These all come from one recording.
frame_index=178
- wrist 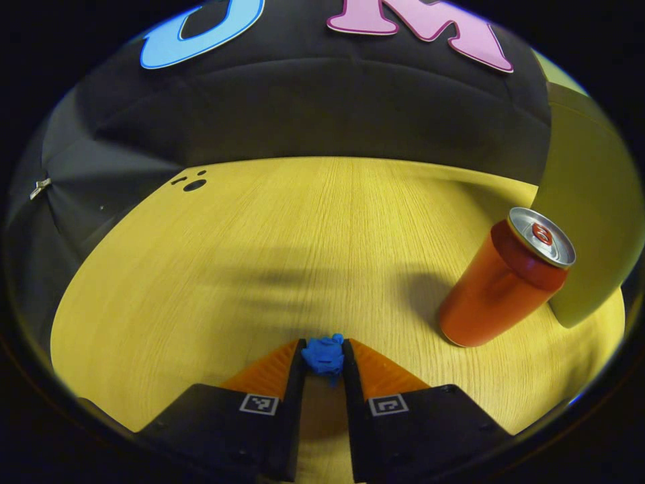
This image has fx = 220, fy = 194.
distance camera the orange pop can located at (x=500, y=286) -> The camera is 9 cm from the orange pop can located at (x=500, y=286).
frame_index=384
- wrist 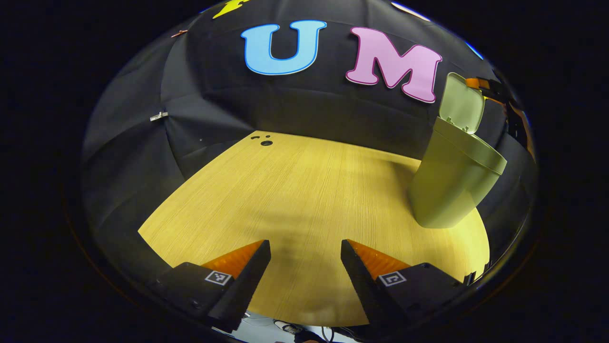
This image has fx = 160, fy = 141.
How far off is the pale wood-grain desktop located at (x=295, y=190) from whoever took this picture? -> Maybe 42 cm.
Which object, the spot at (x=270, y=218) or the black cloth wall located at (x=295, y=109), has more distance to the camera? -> The black cloth wall located at (x=295, y=109) is farther.
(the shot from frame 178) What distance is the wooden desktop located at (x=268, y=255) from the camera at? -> The depth is 23 cm.
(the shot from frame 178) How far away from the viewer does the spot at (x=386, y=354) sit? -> 14 cm or so.
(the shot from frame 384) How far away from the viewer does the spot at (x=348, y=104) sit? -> Maybe 51 cm.
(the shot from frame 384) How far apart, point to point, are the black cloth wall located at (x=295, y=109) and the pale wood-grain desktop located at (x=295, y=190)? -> I'd say 40 cm.
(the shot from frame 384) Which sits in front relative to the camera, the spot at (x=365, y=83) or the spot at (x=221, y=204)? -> The spot at (x=221, y=204) is nearer the lens.
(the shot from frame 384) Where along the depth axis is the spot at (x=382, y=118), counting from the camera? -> About 51 cm.
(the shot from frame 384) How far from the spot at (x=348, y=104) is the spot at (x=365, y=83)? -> Roughly 12 cm in a straight line.
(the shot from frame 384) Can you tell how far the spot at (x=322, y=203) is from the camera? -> Roughly 39 cm from the viewpoint.
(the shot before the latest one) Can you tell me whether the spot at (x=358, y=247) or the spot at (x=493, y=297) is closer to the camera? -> the spot at (x=493, y=297)
